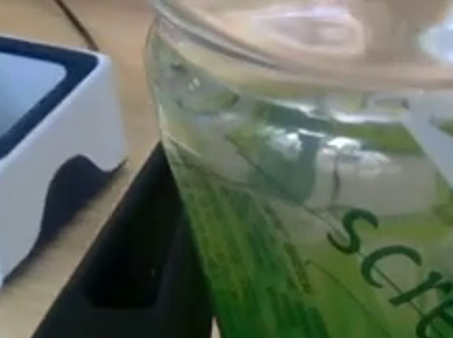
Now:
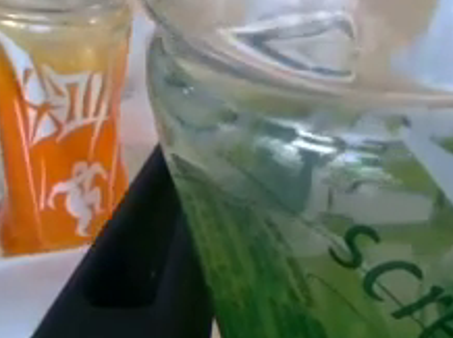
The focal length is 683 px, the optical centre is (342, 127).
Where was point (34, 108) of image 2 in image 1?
out of view
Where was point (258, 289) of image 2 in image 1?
on the gripper
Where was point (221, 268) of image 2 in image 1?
on the gripper
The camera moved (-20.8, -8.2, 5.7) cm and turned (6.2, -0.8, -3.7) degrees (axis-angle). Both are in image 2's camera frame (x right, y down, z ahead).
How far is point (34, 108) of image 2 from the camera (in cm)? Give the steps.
Same point in image 1: out of view, so can't triangulate
Depth ≈ 30.5 cm
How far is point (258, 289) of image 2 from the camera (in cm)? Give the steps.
Same point in image 1: it moves with the camera, so can't triangulate
Depth ≈ 8.3 cm
